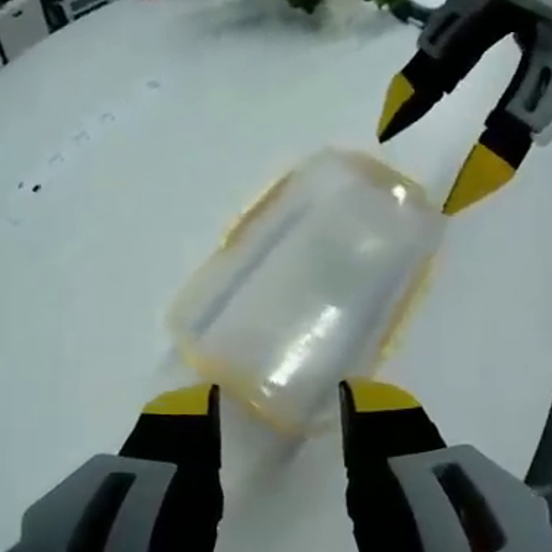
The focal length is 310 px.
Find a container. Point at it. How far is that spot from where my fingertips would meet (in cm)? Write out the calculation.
Where the fingertips would meet: pixel (275, 359), depth: about 12.4 cm
Container: pixel (312, 286), depth: about 24.0 cm
Ahead = object depth - fingertip depth = 24.0 - 12.4 = 11.6 cm
Right of the fingertips: about 2.7 cm
Down from the fingertips: about -1.4 cm
Straight-line distance = sqrt(ahead^2 + right^2 + down^2) = sqrt(11.6^2 + 2.7^2 + (-1.4)^2) = 12.0 cm
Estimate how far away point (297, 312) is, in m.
0.229
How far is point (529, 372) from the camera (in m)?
0.206
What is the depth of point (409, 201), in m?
0.291
